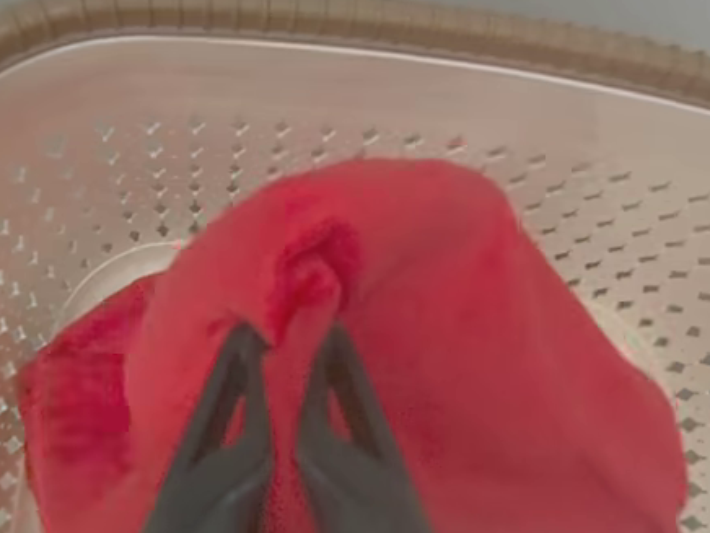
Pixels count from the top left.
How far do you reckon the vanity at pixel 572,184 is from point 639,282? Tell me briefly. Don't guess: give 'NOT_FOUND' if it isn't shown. NOT_FOUND
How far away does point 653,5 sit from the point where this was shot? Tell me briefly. The range from the camera to point 653,5 is 293 mm.
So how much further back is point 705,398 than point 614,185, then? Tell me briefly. The depth gap between point 614,185 and the farther point 705,398 is 66 mm.
